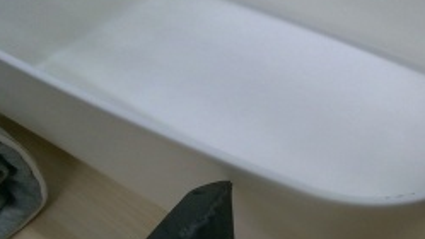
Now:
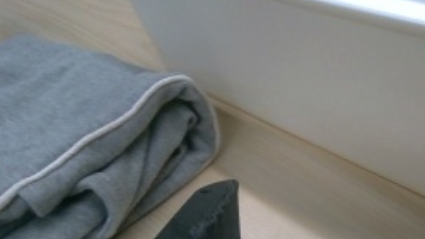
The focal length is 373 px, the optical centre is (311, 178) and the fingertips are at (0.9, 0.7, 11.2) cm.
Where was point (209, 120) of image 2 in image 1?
[25, 170]
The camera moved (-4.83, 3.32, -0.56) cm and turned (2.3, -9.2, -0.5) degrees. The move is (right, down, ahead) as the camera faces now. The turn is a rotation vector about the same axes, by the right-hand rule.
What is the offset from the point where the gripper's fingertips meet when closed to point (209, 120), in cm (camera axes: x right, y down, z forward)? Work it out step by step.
Same point in image 1: (25, 170)
Lens distortion: small
Without the rotation = (25, 170) rotated by (-2.3, 9.2, 0.5) degrees = (110, 183)
Parallax in x = 110 - 209 = -99 px
Pixels from centre = 110 - 311 = -201 px
Depth = (focal length × move right - pixels from centre × move ahead) / parallax = (373 × (-4.83) - (-201) × (-0.56)) / (-99) = (-1801.59 - 112.56) / (-99) = -1914.15 / (-99) = 19.3 cm
Right of the camera = (x - centre x) × depth / focal length = (209 - 311) × 19.3 / 373 = -5.3 cm
Down from the camera = (y - centre y) × depth / focal length = (120 - 178) × 19.3 / 373 = -3.0 cm
Offset = (right, down, depth) - fingertips = (-5.3, -3.0, 19.3) - (0.9, 0.7, 11.2) = (-6.2, -3.7, 8.1) cm
Would closing now pinch that exact spot? no
